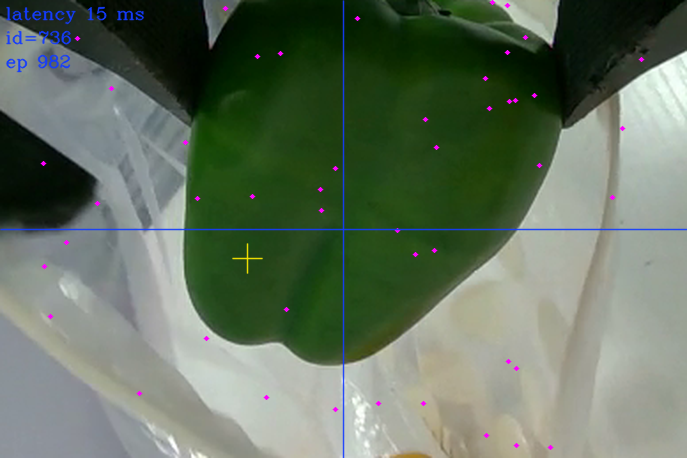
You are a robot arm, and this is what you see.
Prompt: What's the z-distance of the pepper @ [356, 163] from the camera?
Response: Close to 11.5 cm.

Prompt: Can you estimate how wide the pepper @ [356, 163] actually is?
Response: The pepper @ [356, 163]: about 8.1 cm.

